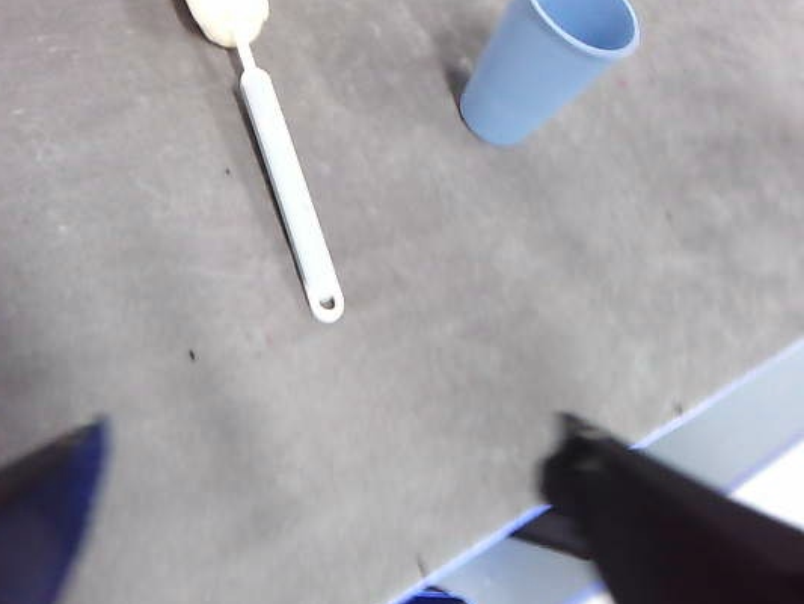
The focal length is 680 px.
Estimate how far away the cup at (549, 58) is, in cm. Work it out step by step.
Real size: about 6.8 cm
Edges: (494, 30), (592, 81)
Apparent size = sqrt((592 - 494)^2 + (81 - 30)^2) = 110 px
Distance = focal length * real size / apparent size = 680 * 6.8 / 110 = 42.0 cm
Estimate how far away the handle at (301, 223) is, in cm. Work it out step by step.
Real size: about 16.6 cm
Edges: (252, 67), (332, 321)
Apparent size = sqrt((332 - 252)^2 + (321 - 67)^2) = 266 px
Distance = focal length * real size / apparent size = 680 * 16.6 / 266 = 42.4 cm
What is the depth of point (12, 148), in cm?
36.9
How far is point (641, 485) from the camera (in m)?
0.104
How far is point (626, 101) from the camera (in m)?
0.578
